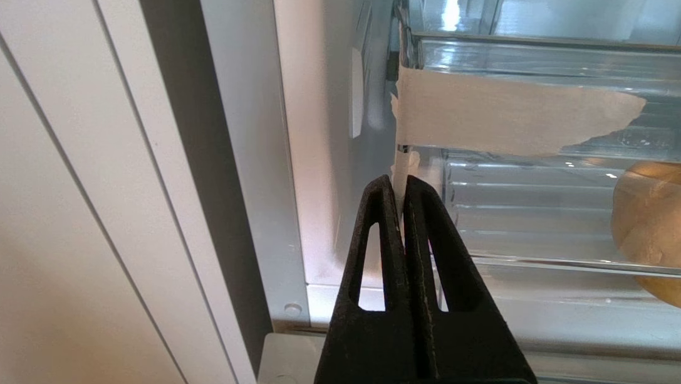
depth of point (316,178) about 24.7 cm
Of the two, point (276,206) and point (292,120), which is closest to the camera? point (292,120)
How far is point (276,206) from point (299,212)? about 1.5 cm
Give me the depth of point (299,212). about 26.0 cm
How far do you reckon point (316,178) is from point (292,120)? about 4.0 cm
